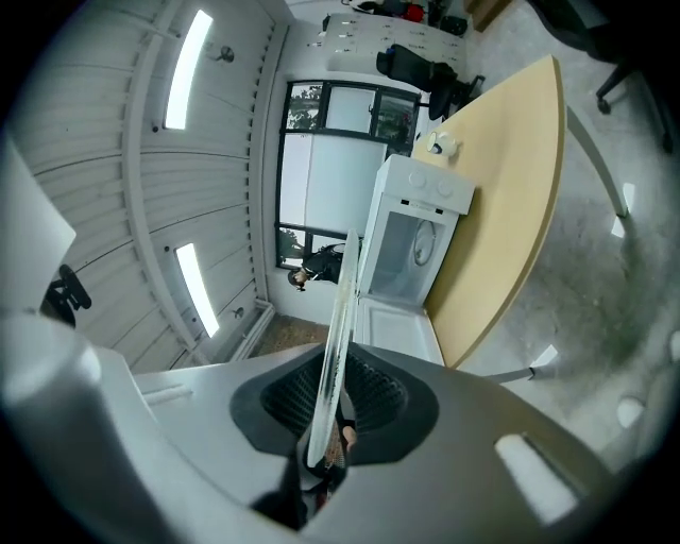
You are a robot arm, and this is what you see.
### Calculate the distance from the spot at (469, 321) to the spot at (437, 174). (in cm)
It's about 35.7 cm.

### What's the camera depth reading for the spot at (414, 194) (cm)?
That's 35.4 cm.

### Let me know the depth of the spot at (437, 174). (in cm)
Roughly 32.1 cm from the viewpoint.

